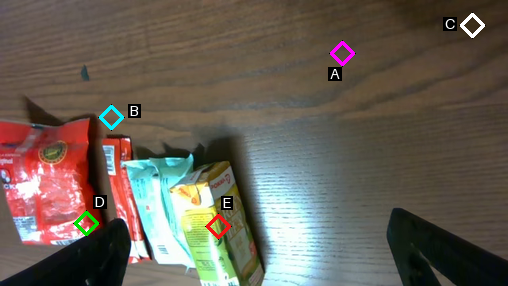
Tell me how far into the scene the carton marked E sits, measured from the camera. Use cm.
Approximately 21.1 centimetres.

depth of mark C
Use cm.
Roughly 18.1 centimetres from the viewpoint.

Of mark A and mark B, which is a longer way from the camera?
Mark B is further.

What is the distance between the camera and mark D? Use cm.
That's 29.3 centimetres.

